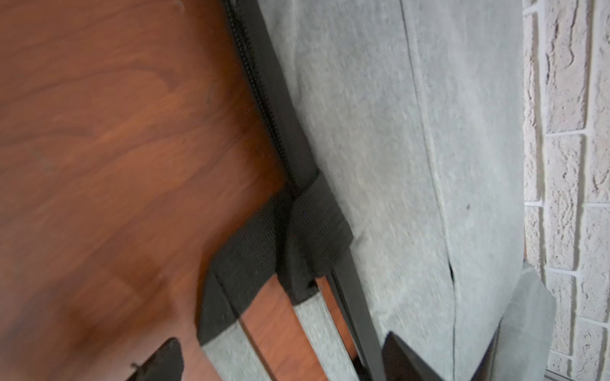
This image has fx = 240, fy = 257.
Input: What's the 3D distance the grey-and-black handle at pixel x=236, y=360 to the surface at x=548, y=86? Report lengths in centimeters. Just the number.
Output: 52.6
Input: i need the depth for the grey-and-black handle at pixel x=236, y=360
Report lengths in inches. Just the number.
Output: 4.8
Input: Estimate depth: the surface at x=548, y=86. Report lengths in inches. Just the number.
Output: 15.4
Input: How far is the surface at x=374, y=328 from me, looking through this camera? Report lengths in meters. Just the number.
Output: 0.146
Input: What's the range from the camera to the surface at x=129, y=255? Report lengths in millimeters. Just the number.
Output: 90
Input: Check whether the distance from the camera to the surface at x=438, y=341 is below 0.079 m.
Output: no
